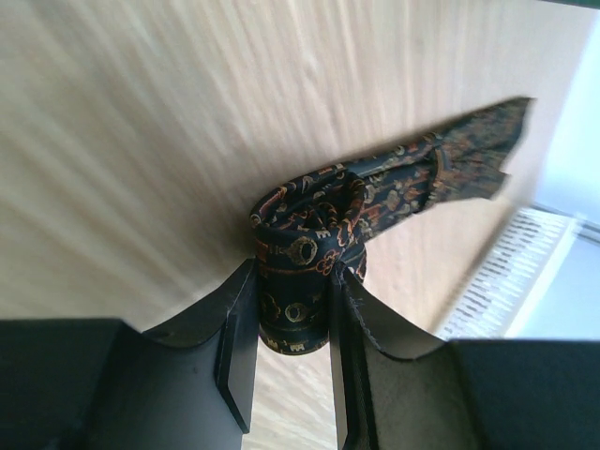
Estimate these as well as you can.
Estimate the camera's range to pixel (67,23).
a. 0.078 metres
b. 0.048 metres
a
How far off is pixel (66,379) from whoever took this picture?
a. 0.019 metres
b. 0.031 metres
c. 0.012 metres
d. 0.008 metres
b
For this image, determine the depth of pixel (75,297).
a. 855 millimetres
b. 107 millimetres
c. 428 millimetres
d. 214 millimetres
b
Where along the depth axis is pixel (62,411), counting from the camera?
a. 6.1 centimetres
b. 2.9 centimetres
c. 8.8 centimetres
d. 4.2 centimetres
b
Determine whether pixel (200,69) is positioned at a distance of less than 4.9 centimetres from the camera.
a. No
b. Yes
a
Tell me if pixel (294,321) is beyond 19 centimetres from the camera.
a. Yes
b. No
b
